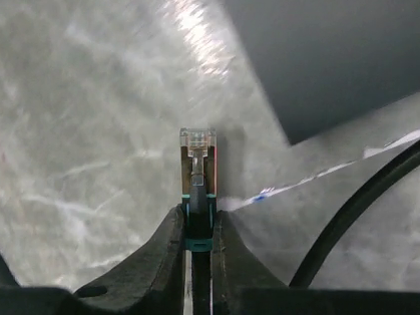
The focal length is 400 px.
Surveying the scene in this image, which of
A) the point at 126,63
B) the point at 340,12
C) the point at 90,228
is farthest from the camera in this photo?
the point at 90,228

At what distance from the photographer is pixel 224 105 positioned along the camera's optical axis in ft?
0.46

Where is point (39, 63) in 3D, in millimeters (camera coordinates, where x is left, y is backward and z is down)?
(67, -156, -37)

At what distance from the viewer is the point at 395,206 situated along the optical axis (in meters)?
0.13

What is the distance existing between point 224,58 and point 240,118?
0.02 metres

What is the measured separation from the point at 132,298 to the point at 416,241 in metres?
0.11

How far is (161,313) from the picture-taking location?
62 millimetres

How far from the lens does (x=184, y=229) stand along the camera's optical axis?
12.6 centimetres

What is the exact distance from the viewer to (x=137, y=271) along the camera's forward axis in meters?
0.09

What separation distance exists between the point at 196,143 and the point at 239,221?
3.7 cm

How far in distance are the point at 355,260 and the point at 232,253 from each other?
0.07 m

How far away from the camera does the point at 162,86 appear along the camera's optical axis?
0.473ft

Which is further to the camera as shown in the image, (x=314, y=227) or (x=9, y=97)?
(x=9, y=97)

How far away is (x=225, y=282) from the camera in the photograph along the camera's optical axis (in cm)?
8.0

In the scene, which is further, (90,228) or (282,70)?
(90,228)

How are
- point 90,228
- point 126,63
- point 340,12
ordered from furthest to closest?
point 90,228 > point 126,63 > point 340,12

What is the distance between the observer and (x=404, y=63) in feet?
0.39

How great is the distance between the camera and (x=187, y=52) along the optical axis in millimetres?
139

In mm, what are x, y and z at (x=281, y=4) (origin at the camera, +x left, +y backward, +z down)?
(-23, -126, -49)

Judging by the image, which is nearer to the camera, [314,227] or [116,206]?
[314,227]

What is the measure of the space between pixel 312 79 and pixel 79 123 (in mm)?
91

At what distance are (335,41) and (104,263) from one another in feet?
0.42

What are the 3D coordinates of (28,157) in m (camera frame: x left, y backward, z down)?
(0.078, -0.169, 0.000)
